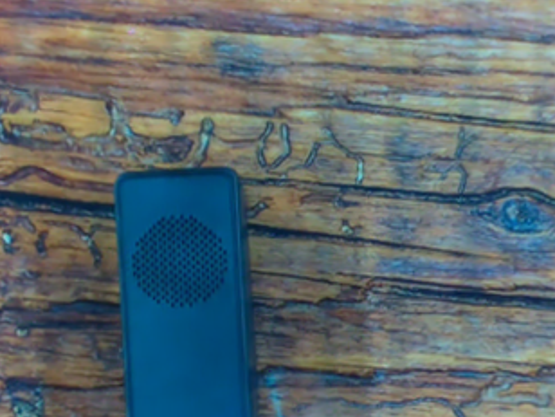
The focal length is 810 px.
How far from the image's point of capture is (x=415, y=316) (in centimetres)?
43.6

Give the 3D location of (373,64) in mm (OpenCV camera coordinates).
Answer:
(52, -78, 444)

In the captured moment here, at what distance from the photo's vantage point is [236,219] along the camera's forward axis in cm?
38.4

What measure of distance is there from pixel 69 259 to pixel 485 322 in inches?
8.92

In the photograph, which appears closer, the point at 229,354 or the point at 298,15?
the point at 229,354

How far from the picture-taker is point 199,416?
0.381m

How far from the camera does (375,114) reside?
0.443 metres

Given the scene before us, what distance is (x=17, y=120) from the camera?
1.466 ft

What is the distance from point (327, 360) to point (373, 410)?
37 millimetres

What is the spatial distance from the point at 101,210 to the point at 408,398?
193 millimetres

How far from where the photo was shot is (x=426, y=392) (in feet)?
1.421

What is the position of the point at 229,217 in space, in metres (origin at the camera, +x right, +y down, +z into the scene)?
(-0.022, 0.004, 0.383)

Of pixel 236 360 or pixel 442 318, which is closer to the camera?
pixel 236 360

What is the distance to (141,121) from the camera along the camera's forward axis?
44.5cm

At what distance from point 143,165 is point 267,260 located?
84 millimetres

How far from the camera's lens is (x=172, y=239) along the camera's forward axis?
385mm

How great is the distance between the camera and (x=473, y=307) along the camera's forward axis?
17.13 inches

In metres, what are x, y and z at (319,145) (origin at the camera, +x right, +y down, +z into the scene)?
(0.023, -0.034, 0.442)

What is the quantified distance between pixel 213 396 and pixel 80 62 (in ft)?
0.634

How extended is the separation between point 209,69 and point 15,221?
131 millimetres

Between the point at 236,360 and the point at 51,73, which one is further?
the point at 51,73
